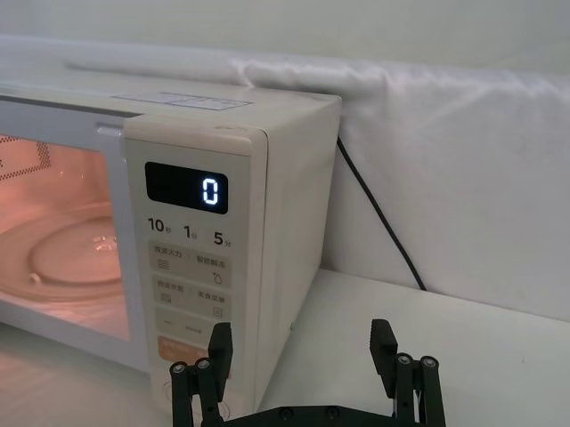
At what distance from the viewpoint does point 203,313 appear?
0.232 metres

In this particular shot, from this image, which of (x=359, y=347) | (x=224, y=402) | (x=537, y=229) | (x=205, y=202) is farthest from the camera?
(x=537, y=229)

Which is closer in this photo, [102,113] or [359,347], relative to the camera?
[102,113]

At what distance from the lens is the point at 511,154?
39.9 centimetres

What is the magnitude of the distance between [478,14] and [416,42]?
0.265ft

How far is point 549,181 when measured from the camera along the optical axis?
0.398m

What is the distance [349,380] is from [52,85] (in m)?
0.376

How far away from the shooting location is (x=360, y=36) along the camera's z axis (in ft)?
1.664

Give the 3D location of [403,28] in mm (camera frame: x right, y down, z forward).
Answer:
(162, -269, 489)

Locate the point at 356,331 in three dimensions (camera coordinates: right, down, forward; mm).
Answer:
(83, 135, 420)

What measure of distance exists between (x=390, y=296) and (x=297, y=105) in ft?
1.015

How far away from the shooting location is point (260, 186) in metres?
0.195

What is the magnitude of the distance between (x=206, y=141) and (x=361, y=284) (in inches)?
15.20

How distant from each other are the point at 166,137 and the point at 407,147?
32.6 cm

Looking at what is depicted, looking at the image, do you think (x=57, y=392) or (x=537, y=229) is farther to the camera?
(x=537, y=229)

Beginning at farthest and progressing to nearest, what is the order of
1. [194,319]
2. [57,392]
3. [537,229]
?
[537,229], [57,392], [194,319]

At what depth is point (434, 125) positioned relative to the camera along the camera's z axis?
41.3cm

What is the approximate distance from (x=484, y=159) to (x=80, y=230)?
0.523 metres

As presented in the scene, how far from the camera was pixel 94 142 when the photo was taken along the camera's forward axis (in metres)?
0.206

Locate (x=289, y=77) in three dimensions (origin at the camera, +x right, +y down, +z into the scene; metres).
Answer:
(0.003, -0.177, 0.437)

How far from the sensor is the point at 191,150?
0.188 m

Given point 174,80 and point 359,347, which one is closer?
point 359,347

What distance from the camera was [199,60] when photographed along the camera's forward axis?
0.466 m
